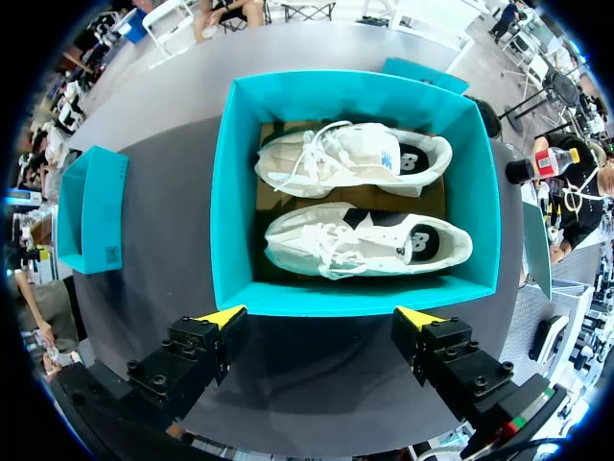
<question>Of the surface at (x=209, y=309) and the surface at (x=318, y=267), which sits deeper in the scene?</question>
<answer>the surface at (x=209, y=309)</answer>
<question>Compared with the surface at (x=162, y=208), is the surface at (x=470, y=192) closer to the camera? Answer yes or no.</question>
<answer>yes</answer>
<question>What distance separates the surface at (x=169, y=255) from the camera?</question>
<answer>337 mm</answer>
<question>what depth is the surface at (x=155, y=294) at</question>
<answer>338 mm</answer>
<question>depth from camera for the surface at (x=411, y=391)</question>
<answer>345 mm</answer>
